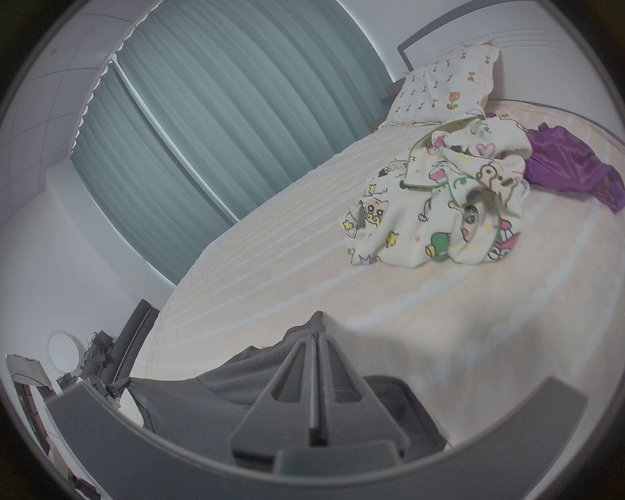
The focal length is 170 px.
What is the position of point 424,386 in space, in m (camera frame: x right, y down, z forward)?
(0.089, 0.107, 0.095)

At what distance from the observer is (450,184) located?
0.436ft

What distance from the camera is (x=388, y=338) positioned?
14.2cm

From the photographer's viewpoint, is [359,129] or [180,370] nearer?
[180,370]

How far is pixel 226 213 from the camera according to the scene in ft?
4.847

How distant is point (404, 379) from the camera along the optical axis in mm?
108

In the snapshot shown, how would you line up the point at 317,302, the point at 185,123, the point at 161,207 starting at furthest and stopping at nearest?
the point at 161,207 → the point at 185,123 → the point at 317,302

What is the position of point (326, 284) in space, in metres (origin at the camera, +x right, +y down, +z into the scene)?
(0.021, 0.050, 0.241)

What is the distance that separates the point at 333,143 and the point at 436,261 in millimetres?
1355

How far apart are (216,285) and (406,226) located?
0.549 meters

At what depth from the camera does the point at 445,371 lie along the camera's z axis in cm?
9.3

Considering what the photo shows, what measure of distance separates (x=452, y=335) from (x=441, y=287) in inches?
1.98

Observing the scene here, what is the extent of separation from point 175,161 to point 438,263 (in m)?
1.861

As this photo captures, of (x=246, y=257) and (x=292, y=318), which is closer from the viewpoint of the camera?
(x=292, y=318)

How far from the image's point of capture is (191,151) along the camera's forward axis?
1.122m

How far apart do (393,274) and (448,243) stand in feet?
0.236

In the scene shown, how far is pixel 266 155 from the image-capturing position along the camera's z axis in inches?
48.27

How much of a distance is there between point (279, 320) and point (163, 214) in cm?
197.4

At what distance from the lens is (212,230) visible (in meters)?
1.580

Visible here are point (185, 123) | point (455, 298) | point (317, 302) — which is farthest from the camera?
point (185, 123)

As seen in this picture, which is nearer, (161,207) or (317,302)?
(317,302)

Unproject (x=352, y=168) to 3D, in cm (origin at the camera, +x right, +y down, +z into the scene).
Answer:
(14.9, -30.0, 57.3)

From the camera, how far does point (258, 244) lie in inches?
21.10
